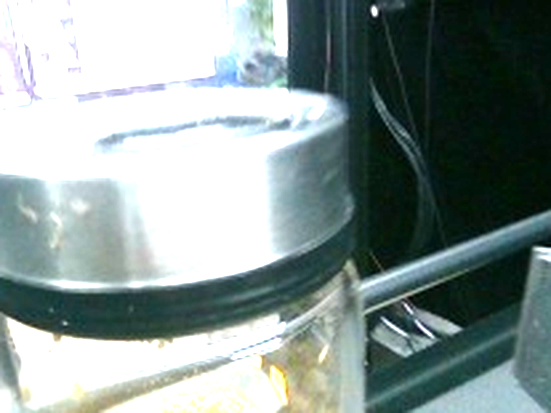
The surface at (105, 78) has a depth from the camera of 1.8 m.
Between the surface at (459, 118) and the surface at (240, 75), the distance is 0.9 m.
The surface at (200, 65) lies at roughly 2.0 m from the camera.
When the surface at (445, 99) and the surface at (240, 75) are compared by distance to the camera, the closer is the surface at (445, 99).
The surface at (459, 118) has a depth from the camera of 1.3 m.
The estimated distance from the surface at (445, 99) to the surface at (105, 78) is 1.1 m.
